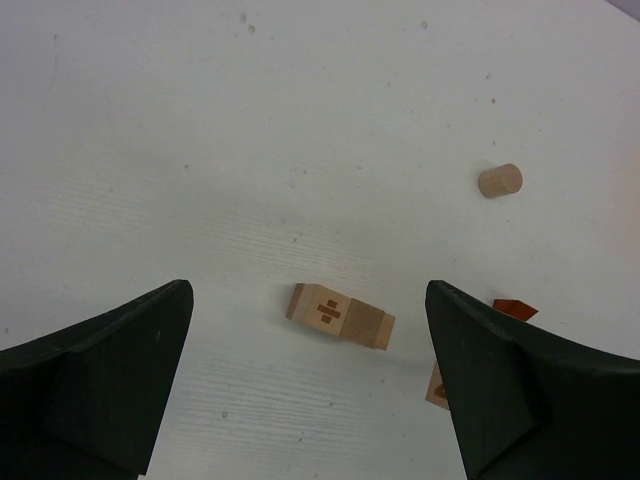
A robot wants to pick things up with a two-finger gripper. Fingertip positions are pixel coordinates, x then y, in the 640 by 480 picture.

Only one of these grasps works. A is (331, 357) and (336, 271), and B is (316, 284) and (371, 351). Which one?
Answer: A

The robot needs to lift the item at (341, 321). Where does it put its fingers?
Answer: [[329, 347], [349, 286]]

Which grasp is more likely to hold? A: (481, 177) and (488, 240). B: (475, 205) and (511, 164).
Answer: B

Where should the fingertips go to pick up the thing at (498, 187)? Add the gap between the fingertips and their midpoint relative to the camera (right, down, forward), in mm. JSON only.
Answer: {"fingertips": [[487, 159], [500, 207]], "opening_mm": 51, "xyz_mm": [173, -61, 400]}

